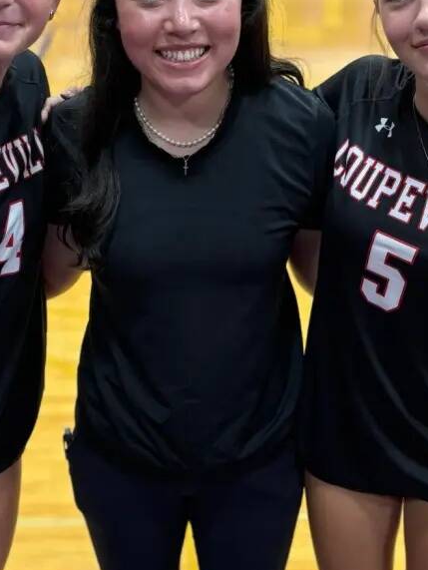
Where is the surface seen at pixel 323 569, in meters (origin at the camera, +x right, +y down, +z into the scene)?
(0.19, 0.50, 1.72)

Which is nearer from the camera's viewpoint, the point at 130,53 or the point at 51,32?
the point at 130,53

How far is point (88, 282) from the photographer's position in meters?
4.51

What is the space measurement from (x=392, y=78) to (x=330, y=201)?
0.78ft

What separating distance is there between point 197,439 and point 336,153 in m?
0.52

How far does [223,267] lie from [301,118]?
0.29 meters

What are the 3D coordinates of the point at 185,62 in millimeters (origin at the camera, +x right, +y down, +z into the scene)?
(-44, -334, 1458)

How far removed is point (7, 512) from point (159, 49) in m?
0.86

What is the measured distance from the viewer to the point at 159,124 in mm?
1552

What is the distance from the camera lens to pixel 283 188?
156cm

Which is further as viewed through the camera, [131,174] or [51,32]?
[51,32]

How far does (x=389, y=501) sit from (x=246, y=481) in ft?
0.81

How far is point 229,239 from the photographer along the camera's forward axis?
4.95 feet

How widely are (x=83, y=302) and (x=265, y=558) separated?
2.75 meters

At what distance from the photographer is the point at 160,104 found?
5.10ft

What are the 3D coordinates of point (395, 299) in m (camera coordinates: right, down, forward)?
(0.28, 0.02, 1.51)

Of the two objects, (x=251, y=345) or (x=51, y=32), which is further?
(x=51, y=32)

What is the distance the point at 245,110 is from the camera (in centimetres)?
157

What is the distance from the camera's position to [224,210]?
151 centimetres

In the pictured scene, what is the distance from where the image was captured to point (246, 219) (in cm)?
152

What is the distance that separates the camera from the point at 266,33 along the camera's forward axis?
1.59 metres
